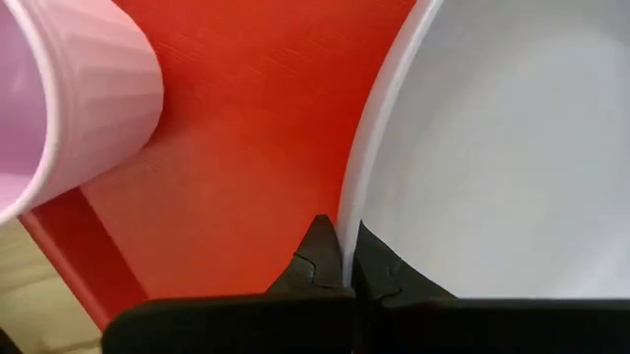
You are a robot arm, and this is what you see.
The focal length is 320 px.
What depth would a depth sensor at the camera report for pixel (596, 64)?

13.0 centimeters.

Please determine whether pixel (135, 41) is closer to the camera than the pink ribbed cup at (69, 98). Reply YES or NO.

NO.

Is the distance from the camera to pixel (217, 239) smaller than the distance from the camera to pixel (378, 19)? Reply YES or NO.

NO.

Which of pixel (384, 206) and pixel (163, 261) is at the front, depth-wise?

Pixel (384, 206).

